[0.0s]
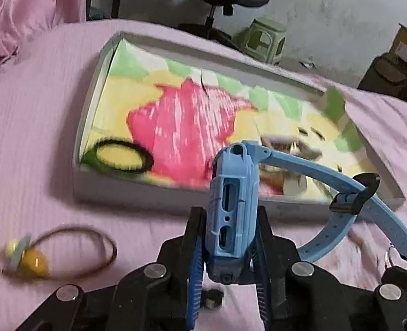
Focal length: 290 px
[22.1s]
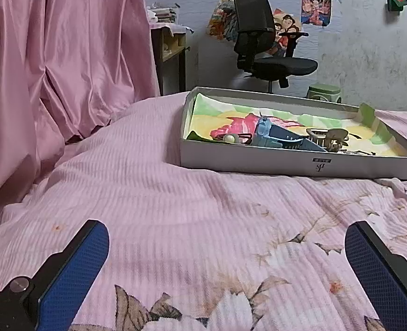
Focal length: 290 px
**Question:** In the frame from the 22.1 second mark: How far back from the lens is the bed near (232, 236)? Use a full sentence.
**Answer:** The photo places the bed near (232, 236) at a depth of 0.20 meters.

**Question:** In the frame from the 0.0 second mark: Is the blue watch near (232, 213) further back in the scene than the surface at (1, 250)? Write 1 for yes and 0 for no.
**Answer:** 0

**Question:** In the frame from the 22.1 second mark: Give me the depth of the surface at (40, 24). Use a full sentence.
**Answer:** The camera sees the surface at (40, 24) at a depth of 0.49 meters.

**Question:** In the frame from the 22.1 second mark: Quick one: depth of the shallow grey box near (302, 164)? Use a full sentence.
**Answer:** The shallow grey box near (302, 164) appears at a camera distance of 0.32 meters.

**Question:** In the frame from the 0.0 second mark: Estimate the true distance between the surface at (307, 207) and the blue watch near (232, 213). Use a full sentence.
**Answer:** In the real scene, the surface at (307, 207) and the blue watch near (232, 213) are separated by 0.15 meters, point to point.

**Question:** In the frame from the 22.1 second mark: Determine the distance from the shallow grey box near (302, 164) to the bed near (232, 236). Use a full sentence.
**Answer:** A straight line from the shallow grey box near (302, 164) to the bed near (232, 236) would be 0.16 meters long.

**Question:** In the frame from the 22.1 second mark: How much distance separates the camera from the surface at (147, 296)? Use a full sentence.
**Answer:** Seen from the camera, the surface at (147, 296) lies at a depth of 0.15 meters.

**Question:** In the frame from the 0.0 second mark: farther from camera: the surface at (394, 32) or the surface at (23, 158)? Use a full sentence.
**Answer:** Looking at the surface at (394, 32) and the surface at (23, 158), the one further back is the surface at (394, 32).

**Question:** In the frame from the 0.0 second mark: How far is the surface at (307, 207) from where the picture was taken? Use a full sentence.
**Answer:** Looking through the camera, the surface at (307, 207) is about 0.23 meters away.

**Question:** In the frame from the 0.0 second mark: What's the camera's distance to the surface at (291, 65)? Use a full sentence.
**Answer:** The photo places the surface at (291, 65) at a depth of 2.17 meters.

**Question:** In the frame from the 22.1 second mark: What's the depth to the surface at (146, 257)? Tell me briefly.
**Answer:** The depth of the surface at (146, 257) is 0.18 meters.

